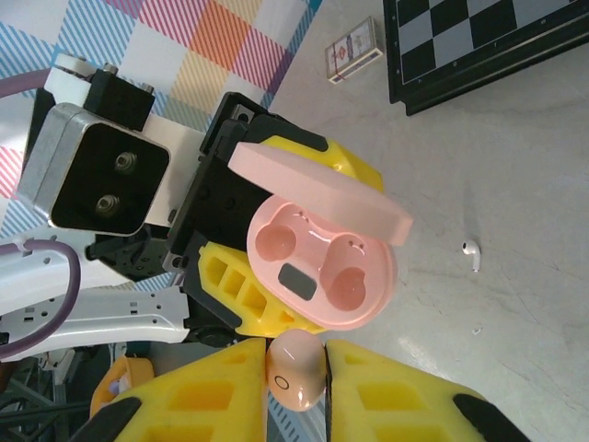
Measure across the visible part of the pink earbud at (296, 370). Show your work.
Physical span ≈ 1.9 cm
Edge pixels: (296, 330), (296, 411)
Span in pixels = 411 - 330 = 81 px
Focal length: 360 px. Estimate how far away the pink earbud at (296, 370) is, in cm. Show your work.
Depth = focal length × physical span / span in pixels = 360 × 1.9 / 81 = 8.4 cm
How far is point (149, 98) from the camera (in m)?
0.146
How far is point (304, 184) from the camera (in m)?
0.089
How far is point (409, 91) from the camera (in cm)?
41.6
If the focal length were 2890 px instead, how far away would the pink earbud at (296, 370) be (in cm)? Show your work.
Depth = focal length × physical span / span in pixels = 2890 × 1.9 / 81 = 67.8 cm
